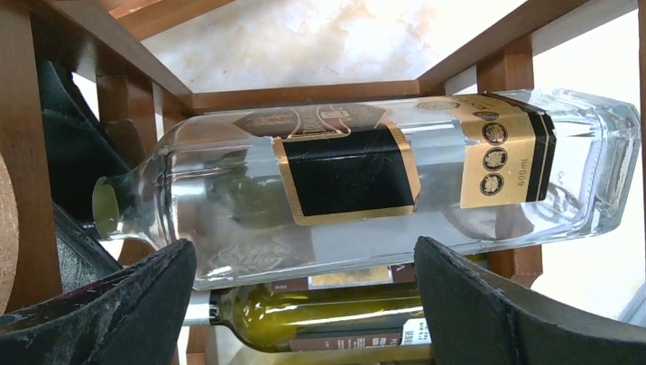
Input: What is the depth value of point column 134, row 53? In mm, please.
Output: Around 175 mm.
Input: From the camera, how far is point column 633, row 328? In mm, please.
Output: I'd estimate 69 mm.
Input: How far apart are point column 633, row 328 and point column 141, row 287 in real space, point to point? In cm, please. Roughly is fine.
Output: Looks like 11 cm.
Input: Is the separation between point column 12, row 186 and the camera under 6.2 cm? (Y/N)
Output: N
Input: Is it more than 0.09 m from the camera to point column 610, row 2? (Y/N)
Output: Y
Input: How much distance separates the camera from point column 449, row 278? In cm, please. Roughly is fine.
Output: Point column 449, row 278 sits about 11 cm away.
